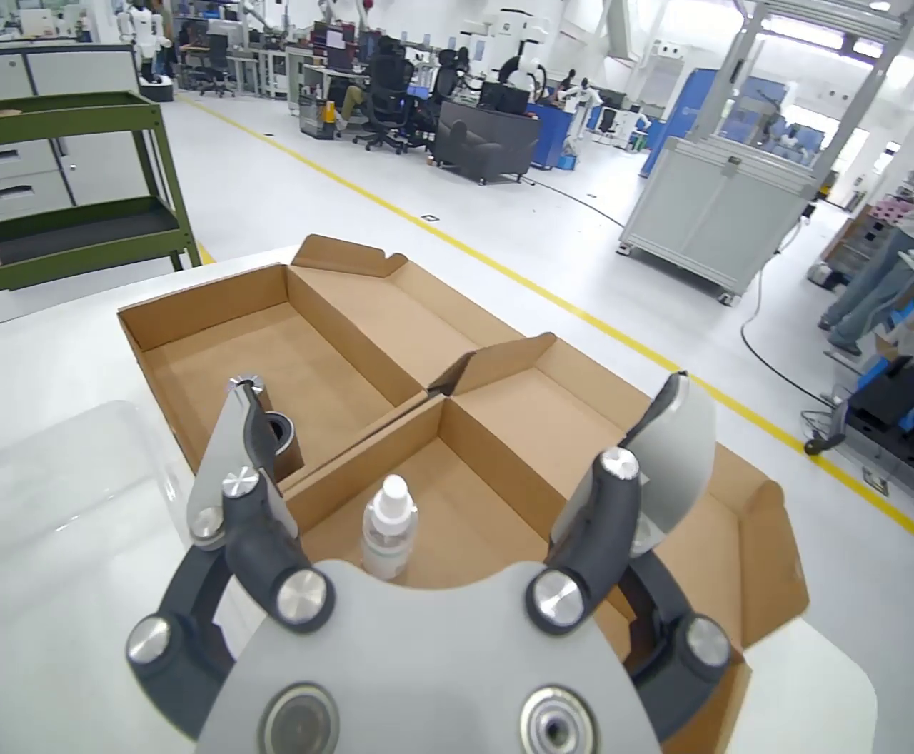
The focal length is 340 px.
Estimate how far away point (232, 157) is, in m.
2.744
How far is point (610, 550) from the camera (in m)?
0.068
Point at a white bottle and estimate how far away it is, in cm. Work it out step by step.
Position in the image: (391, 517)
Edges: (363, 525), (416, 529)
Span in the image = sqrt((416 - 363)^2 + (529 - 525)^2) = 53 px
Real span: about 3.7 cm
Depth = focal length * real span / span in the image = 340 * 3.7 / 53 = 23.7 cm
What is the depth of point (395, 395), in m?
0.412
